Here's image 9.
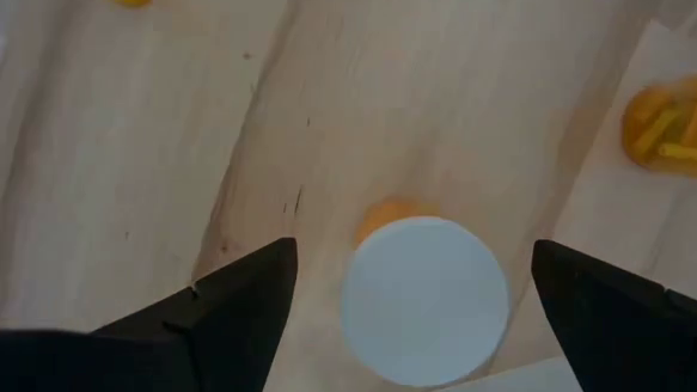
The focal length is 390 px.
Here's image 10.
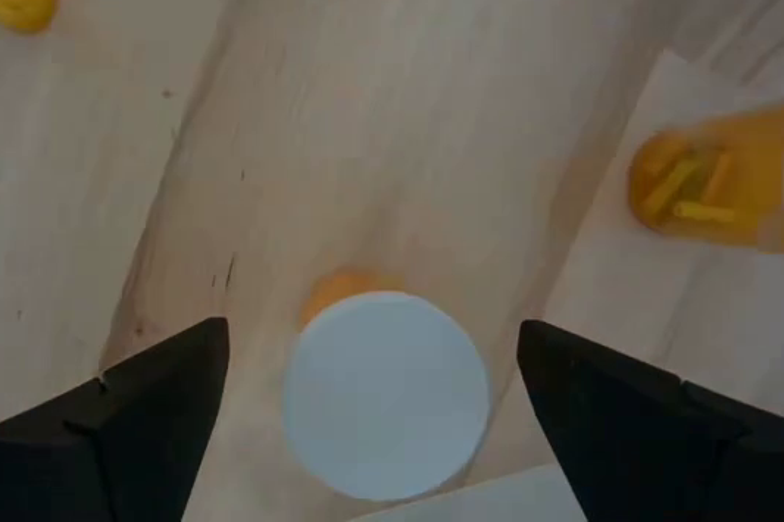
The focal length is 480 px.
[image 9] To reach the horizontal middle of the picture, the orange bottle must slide left.
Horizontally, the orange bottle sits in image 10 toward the right.
